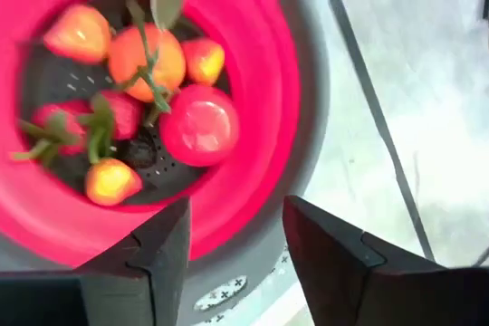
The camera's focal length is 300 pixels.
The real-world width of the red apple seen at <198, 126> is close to 4.9 cm.
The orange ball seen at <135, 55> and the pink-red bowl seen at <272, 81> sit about 8.7 cm from each other.
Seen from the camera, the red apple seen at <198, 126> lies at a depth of 18.5 cm.
